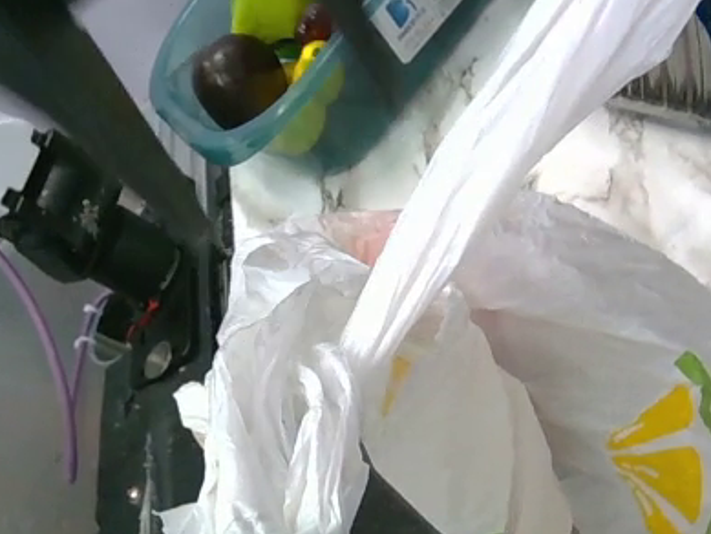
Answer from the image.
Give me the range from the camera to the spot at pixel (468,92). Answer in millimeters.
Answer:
456
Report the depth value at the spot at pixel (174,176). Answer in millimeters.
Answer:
180
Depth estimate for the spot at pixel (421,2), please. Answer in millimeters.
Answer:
445
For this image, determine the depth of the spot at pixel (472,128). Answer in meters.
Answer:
0.117
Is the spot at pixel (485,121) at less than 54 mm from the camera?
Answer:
Nope
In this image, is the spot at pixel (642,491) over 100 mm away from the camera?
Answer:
Yep
